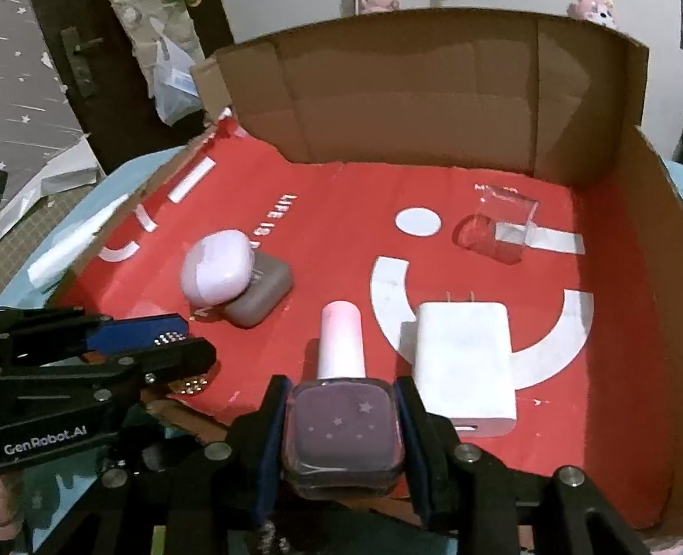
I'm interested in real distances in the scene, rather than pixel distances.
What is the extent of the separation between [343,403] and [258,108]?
30.4 centimetres

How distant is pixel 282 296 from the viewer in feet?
0.705

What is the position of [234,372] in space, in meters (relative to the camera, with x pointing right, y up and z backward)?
(-0.060, -0.053, -0.188)

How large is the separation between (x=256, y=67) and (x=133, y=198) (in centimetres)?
16.0

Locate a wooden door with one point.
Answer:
[67, 26]

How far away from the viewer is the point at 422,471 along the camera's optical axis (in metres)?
0.072

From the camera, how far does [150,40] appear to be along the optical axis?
87.4cm

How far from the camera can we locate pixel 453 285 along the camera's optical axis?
0.201 meters

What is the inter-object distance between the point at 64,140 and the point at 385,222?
100.8 cm

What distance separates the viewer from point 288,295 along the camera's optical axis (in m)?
0.219

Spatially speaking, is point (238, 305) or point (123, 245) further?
point (123, 245)

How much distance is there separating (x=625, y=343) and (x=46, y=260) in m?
0.506

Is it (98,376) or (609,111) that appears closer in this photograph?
(98,376)

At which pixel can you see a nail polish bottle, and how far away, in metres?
[342,429], 0.093 metres

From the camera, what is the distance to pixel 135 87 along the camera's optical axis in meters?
0.938

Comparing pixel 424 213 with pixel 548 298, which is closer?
pixel 548 298

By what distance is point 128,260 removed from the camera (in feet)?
0.798

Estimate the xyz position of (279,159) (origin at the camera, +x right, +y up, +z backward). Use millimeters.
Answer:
(-62, 119, -341)

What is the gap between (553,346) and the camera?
0.524 ft
